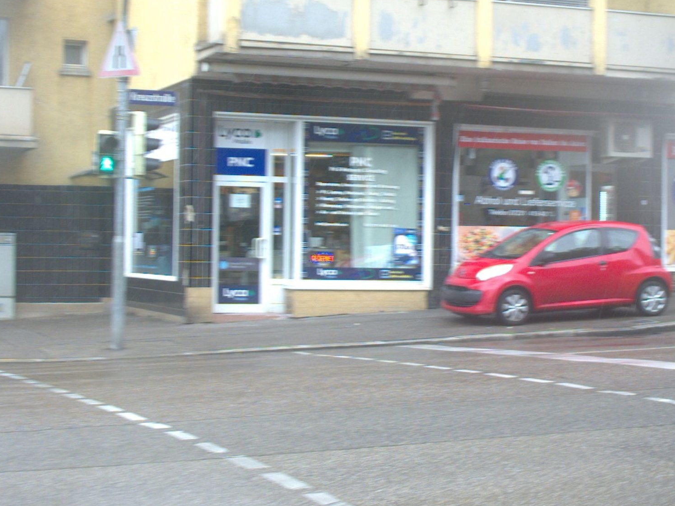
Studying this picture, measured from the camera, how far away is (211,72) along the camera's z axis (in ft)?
78.1

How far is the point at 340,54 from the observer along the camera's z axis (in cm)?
2334

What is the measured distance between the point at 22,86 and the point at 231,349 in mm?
10795

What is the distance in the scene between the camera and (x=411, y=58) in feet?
78.0

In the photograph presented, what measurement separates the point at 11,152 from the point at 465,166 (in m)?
8.82

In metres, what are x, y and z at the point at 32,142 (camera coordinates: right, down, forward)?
(-5.51, -1.98, 27.97)

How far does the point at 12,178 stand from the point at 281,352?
34.0 ft

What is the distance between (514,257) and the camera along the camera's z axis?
911 inches

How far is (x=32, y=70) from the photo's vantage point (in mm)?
29156

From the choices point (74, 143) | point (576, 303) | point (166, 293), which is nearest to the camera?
point (576, 303)

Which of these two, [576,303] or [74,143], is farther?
[74,143]

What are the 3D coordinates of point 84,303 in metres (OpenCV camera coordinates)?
(-4.80, 0.96, 29.52)

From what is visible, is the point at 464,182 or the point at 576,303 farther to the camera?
the point at 464,182

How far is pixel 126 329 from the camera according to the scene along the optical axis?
936 inches

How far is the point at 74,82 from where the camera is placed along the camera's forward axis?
2942 cm

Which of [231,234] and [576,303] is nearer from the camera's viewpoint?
[576,303]

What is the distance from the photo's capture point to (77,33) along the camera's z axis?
29427 millimetres

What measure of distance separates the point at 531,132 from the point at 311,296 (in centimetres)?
480

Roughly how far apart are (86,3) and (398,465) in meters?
21.5

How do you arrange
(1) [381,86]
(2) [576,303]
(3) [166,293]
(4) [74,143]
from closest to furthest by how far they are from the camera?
(2) [576,303] < (1) [381,86] < (3) [166,293] < (4) [74,143]

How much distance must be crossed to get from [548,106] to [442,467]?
1757 centimetres

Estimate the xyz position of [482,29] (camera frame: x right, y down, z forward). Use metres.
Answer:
(2.25, -3.45, 24.22)

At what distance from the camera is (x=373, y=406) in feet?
41.4
